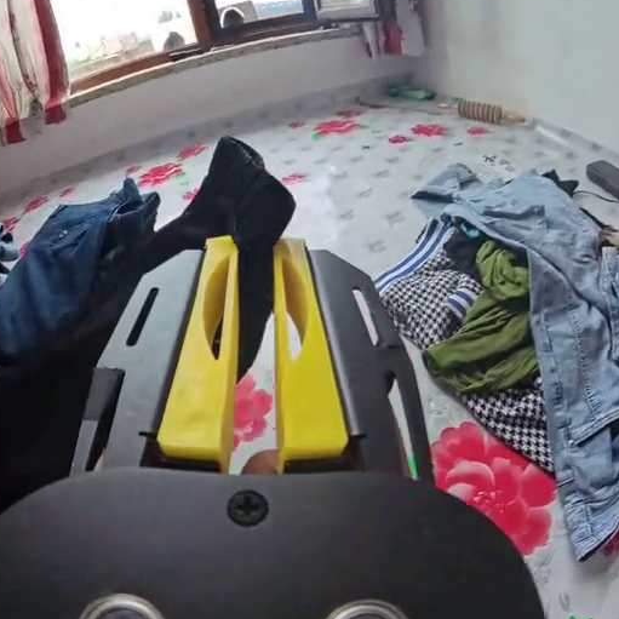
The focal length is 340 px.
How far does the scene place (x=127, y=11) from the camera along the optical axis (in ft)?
3.32

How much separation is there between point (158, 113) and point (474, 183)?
1.27m

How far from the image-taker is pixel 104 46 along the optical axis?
1.07 m

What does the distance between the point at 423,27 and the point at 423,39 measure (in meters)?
0.08

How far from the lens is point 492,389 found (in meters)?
0.41

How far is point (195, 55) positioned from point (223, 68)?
0.14m

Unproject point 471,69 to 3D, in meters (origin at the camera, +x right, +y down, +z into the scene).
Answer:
(0.719, -0.911, 1.096)

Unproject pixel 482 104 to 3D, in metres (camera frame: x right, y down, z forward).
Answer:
(0.701, -0.722, 1.071)

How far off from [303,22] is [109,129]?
1107 millimetres

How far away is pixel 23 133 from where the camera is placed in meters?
0.98

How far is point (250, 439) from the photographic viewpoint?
426mm

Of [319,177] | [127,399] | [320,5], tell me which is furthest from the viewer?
[320,5]

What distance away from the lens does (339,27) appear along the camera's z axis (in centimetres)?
122.1

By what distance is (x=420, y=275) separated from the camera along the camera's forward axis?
22.15 inches

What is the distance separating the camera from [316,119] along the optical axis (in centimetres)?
129.5

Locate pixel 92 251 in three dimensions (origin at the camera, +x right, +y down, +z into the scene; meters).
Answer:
(-0.300, -0.073, 0.403)

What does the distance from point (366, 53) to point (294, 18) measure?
0.41 meters

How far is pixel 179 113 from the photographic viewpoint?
123.4 cm

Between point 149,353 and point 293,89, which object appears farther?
point 293,89

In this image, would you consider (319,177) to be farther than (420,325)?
Yes

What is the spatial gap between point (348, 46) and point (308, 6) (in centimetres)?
33.8

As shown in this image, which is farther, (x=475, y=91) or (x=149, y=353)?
(x=475, y=91)

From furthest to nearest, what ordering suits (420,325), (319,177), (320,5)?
1. (320,5)
2. (319,177)
3. (420,325)
